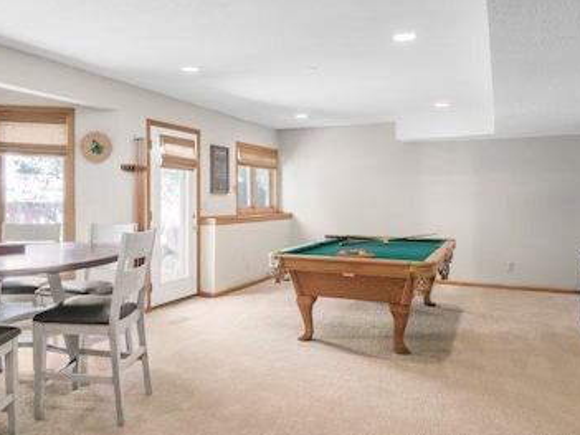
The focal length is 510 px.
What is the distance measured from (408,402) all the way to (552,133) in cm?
493

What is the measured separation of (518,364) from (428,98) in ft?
10.3

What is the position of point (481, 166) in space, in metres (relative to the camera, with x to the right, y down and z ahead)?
(2.57, -0.70, 7.21)

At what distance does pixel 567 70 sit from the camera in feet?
11.9

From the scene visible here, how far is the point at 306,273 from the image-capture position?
4.28m

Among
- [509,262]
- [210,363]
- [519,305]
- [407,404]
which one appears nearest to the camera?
[407,404]

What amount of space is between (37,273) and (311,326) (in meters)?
2.62

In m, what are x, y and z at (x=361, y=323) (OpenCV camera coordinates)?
(0.66, 1.01, 4.97)

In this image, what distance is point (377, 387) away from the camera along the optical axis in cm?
333

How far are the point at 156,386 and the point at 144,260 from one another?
2.72 feet

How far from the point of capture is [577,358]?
4064 mm

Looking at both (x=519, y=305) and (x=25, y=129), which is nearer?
(x=25, y=129)

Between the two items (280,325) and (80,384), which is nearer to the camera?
(80,384)

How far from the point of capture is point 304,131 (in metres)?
8.01

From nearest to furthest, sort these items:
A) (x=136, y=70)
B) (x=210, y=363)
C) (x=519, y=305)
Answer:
(x=210, y=363) < (x=136, y=70) < (x=519, y=305)

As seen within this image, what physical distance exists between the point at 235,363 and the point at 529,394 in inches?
75.5

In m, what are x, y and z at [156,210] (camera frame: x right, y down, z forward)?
(-1.47, -0.07, 5.43)

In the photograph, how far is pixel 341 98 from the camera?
577cm

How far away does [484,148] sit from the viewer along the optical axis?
7197mm

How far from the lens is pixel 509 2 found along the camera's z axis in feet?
7.78

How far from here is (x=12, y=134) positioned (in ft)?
15.0

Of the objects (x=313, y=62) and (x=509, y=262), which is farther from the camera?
(x=509, y=262)

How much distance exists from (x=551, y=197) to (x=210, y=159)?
174 inches
